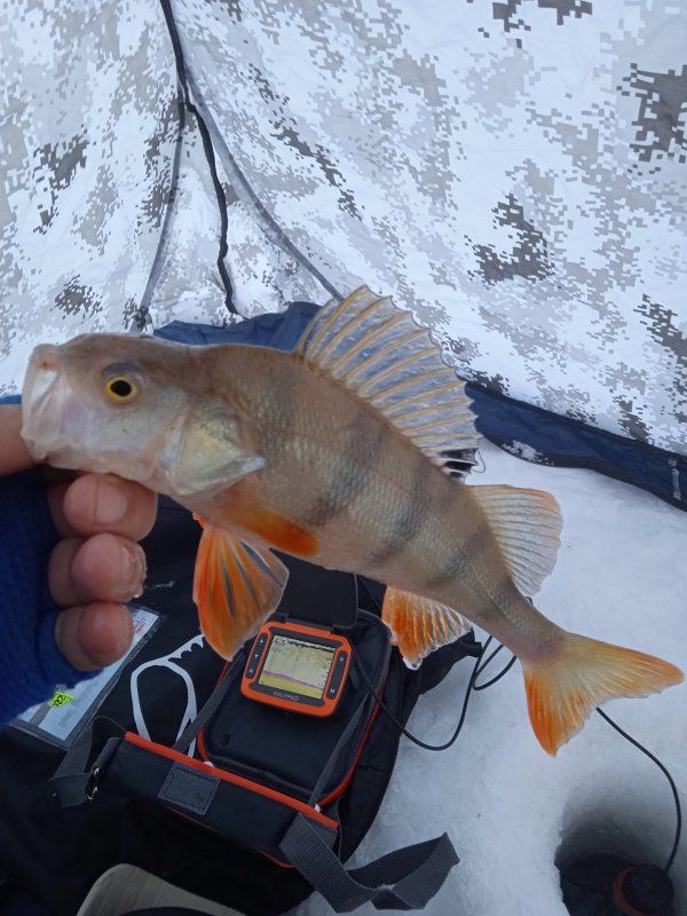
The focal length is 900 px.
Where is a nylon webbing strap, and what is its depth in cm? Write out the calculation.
Location: (369, 878)
Endpoints: (286, 858), (444, 878)
Size in the image = √((444 − 286)² + (878 − 858)²) = 159 px
Real size ≈ 14.0 cm
Depth = focal length × real size ÷ size in the image = 900 × 14.0 ÷ 159 = 79.2 cm
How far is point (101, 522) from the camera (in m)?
0.656
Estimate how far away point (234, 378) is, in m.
0.625
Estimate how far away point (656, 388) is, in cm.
115.8
